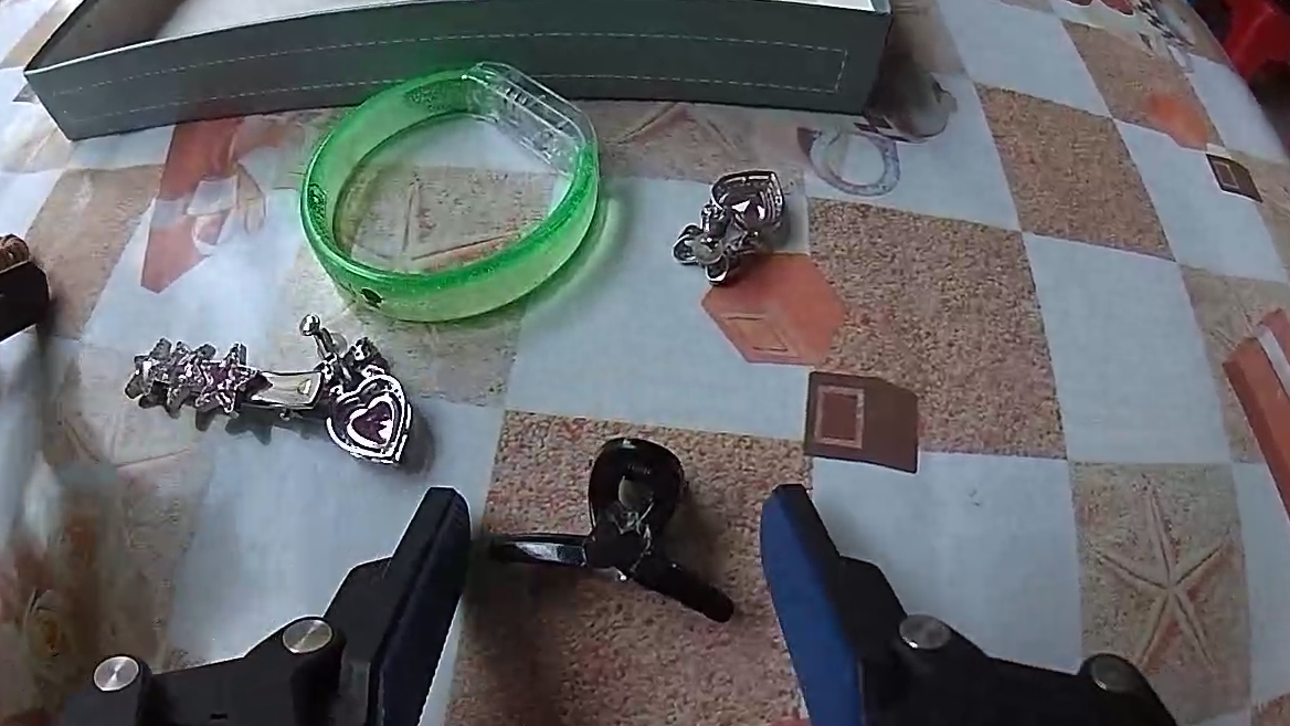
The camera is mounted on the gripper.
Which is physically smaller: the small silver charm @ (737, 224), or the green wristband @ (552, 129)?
The small silver charm.

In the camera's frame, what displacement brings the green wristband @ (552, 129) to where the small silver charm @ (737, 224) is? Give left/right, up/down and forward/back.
0.044m to the right, then 0.024m down, then 0.006m back.

